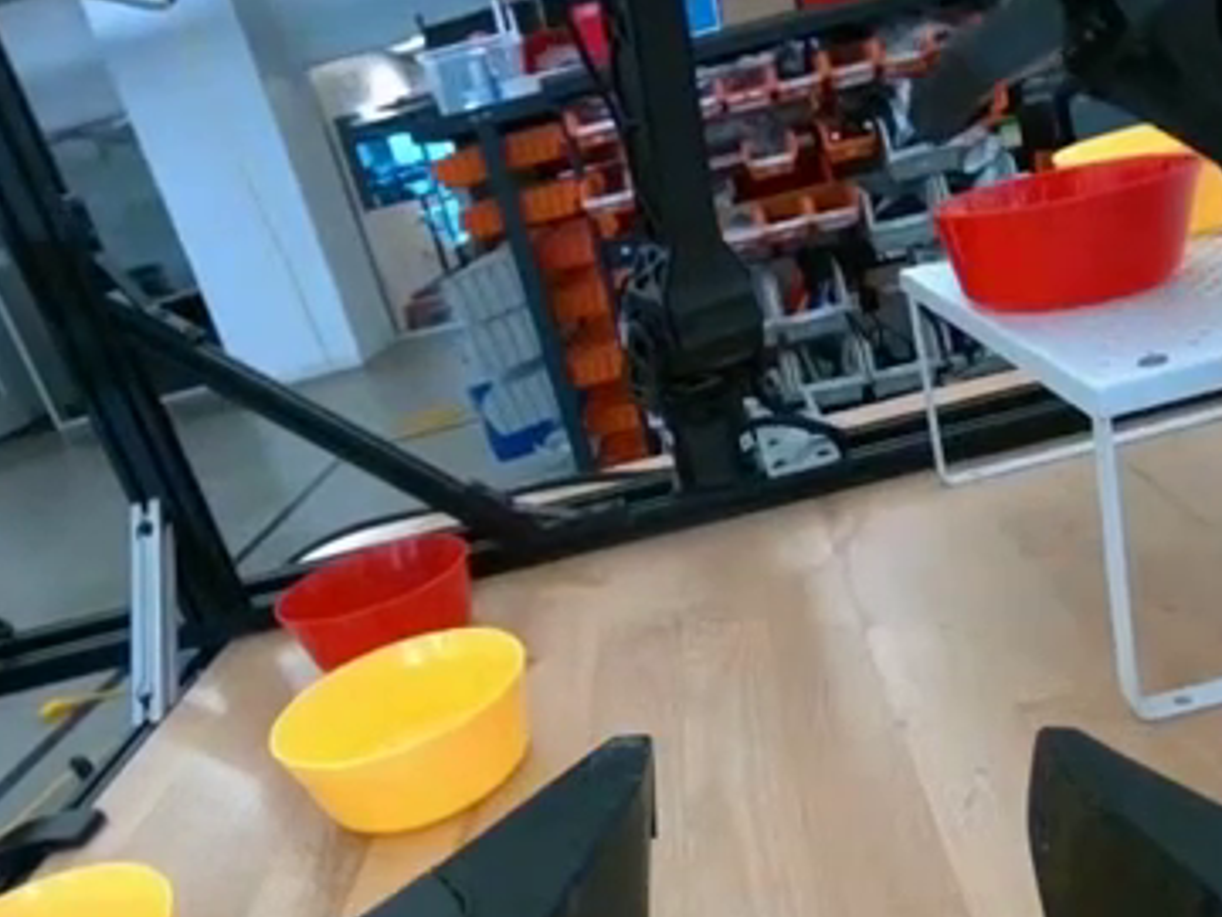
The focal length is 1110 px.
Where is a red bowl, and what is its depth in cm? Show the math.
Location: (1057, 239)
Opposite edges: (955, 261), (1188, 214)
Size in pixels = sqrt((1188 - 955)**2 + (261 - 214)**2) = 238 px
True size ~ 10.0 cm
Depth = focal length * true size / size in pixels = 1110 * 10.0 / 238 = 46.6 cm
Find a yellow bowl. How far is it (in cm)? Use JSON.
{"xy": [402, 694], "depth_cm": 55.1}
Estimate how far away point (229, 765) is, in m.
0.587
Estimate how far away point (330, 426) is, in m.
0.732
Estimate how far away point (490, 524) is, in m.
0.760
